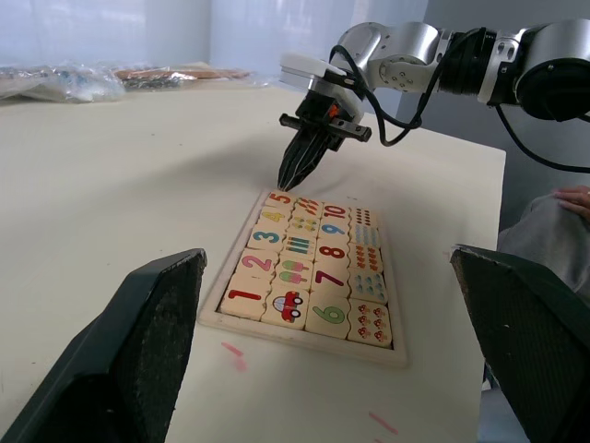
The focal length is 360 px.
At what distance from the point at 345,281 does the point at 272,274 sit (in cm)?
5.4

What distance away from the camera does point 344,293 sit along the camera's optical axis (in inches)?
10.20

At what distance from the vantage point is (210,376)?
0.187 m

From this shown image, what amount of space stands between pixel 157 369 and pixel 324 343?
6.37 inches

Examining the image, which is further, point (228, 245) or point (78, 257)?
point (228, 245)

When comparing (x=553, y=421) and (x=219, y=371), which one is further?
(x=219, y=371)

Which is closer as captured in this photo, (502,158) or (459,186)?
(459,186)

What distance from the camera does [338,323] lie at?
0.232m

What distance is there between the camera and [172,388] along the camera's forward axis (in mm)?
76

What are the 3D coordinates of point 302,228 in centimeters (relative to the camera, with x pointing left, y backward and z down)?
(-0.7, -32.6, 0.8)

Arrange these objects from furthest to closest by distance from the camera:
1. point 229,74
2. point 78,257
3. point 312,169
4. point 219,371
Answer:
point 229,74 > point 312,169 > point 78,257 > point 219,371

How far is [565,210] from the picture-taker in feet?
2.335

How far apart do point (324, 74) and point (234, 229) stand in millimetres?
164

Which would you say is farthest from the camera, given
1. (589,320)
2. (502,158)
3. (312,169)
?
(502,158)

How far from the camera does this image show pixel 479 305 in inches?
3.47

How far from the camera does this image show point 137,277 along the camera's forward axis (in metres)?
0.073

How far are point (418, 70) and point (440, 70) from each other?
0.020 m

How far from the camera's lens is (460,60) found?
1.089 ft

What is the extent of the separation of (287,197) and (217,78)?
0.540m

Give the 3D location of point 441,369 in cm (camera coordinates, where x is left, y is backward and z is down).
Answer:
(-8.9, -21.8, 9.1)

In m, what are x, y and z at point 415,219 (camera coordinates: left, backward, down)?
(-0.129, -0.389, 0.000)

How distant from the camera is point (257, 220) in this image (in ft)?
1.076

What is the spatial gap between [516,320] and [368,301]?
18.7 cm
